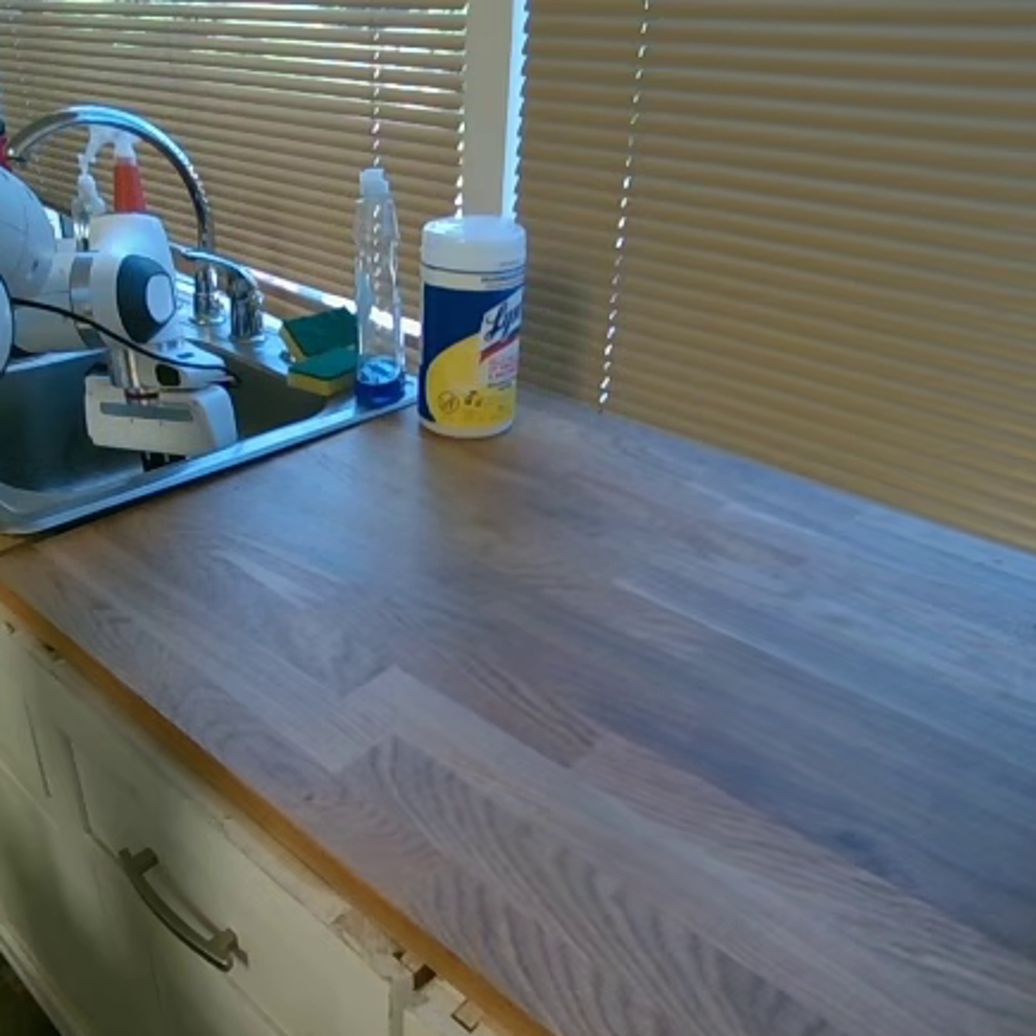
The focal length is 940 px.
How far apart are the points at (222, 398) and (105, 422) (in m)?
0.17
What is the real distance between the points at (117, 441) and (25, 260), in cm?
42.3
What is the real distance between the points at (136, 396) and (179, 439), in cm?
6.4
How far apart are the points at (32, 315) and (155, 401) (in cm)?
16.9
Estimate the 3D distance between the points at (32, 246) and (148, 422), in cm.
37.9
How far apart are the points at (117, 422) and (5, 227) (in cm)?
43.5
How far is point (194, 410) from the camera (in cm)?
100.5
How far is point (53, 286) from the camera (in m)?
0.89
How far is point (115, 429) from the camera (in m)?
1.08
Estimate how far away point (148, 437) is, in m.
1.06
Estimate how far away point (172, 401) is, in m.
1.01
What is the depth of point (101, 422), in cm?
108.9
